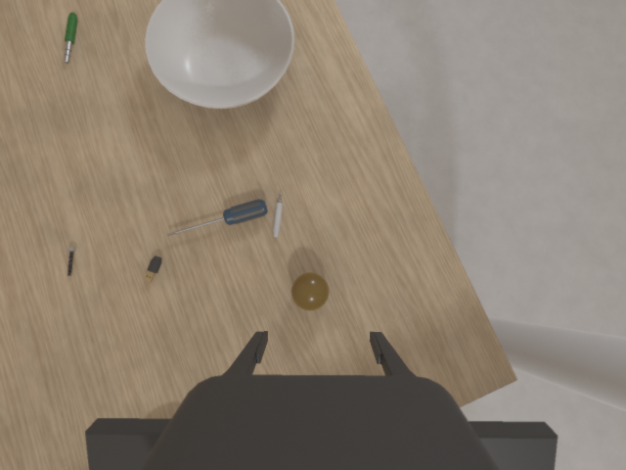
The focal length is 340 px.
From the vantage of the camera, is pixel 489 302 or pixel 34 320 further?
pixel 489 302

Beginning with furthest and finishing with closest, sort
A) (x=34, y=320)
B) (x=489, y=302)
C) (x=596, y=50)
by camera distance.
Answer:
(x=596, y=50)
(x=489, y=302)
(x=34, y=320)

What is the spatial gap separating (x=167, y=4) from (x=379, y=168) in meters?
0.324

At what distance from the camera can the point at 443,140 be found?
1.132 m

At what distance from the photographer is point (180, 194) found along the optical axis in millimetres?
416

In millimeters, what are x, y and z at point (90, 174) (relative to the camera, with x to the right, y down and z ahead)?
(-275, -74, 417)

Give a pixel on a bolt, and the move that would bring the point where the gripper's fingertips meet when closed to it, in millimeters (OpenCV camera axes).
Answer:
[70,259], offset (-286, -20, 231)

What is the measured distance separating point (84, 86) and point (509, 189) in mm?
1158

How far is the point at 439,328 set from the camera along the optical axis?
0.398 m

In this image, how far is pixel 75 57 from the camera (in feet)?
1.448

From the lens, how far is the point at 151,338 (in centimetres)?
38.8

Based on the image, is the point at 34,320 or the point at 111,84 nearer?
the point at 34,320

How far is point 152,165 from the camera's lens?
421 mm

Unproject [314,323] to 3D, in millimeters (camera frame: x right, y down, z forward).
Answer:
(2, 104, 396)

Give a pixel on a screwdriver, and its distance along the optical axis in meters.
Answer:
[237, 214], 0.394 meters

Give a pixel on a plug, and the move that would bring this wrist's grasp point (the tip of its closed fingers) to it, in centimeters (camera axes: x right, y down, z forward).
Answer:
[278, 216], offset (-4.5, -7.0, 24.3)

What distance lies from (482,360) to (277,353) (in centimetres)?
23.9

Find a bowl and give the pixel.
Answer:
(219, 49)

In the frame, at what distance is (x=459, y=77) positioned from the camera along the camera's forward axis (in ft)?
3.841

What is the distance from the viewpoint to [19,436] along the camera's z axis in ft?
1.209

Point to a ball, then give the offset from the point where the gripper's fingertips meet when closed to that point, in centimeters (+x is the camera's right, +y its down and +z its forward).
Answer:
(310, 291), offset (-0.5, 1.1, 19.6)

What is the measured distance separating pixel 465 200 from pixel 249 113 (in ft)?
2.894
